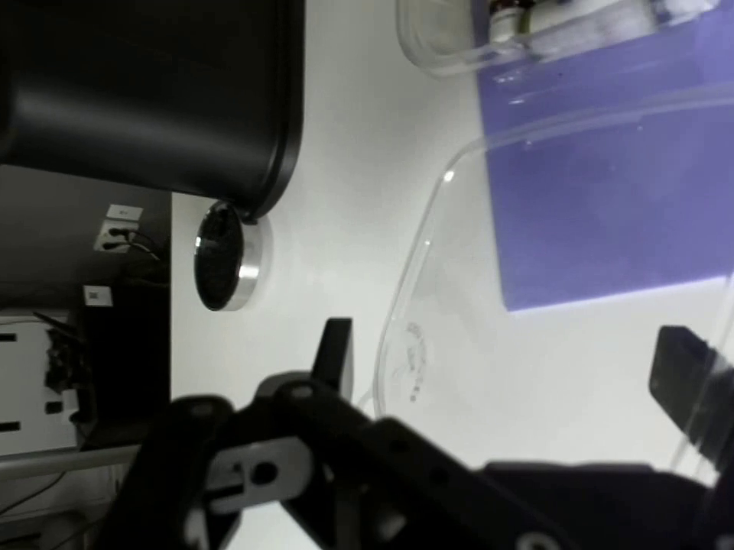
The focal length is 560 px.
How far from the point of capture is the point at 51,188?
61.87 inches

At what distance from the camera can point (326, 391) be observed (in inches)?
4.64

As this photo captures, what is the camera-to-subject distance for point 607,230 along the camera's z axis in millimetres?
245

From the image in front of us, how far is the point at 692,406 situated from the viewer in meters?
0.135

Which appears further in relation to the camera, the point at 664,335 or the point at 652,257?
the point at 652,257

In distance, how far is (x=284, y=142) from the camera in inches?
17.41

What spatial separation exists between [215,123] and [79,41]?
95 millimetres

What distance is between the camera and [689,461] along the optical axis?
0.215 metres

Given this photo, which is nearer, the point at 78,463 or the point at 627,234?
the point at 627,234

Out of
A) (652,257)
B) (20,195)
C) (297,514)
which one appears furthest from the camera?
(20,195)

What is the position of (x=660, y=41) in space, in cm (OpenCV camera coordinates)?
(12.3, -9.7, 22.8)

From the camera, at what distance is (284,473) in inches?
4.61

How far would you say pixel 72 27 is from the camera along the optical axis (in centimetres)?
36.8

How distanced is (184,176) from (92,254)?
5.395 feet

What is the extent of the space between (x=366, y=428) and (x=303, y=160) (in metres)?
0.368

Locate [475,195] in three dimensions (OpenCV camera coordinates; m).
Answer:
(0.060, -0.044, 0.305)

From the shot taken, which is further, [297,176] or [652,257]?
[297,176]

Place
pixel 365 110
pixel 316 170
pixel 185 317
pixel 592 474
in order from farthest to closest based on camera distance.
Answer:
pixel 185 317, pixel 316 170, pixel 365 110, pixel 592 474

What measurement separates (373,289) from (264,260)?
0.460 feet

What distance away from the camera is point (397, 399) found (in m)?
0.349

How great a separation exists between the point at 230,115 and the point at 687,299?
33.6 cm

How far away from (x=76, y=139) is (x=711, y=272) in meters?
0.369

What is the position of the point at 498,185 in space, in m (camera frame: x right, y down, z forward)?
(0.069, -0.048, 0.293)
